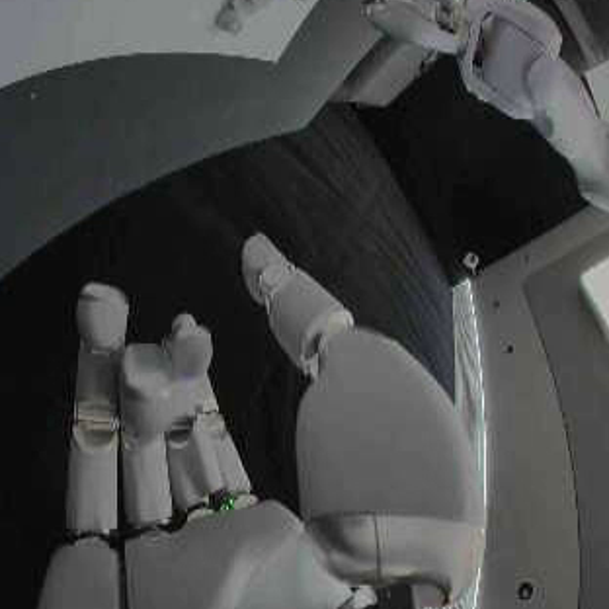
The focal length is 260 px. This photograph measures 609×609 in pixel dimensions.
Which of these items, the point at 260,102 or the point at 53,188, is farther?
the point at 260,102

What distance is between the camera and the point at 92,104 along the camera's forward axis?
0.16 metres

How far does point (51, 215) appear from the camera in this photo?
0.19 meters

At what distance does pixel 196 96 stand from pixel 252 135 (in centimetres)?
26.1

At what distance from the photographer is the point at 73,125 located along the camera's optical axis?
0.494 ft

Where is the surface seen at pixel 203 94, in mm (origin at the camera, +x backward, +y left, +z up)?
(-289, 118, 221)

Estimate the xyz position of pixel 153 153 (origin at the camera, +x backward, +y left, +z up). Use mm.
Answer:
(-292, 189, 167)

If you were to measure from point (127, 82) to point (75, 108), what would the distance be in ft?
0.17

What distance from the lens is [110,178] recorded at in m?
0.25

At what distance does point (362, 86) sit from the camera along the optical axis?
3.029ft

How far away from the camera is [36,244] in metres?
0.18

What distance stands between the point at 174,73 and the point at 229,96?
0.14 meters

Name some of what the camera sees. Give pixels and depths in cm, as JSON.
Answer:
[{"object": "dark worktop", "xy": [51, 200], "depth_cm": 17.6}]

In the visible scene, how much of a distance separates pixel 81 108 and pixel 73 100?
0.01m

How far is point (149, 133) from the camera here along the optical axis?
10.09 inches

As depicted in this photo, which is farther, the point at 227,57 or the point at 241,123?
the point at 241,123

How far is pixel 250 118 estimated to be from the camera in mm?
459
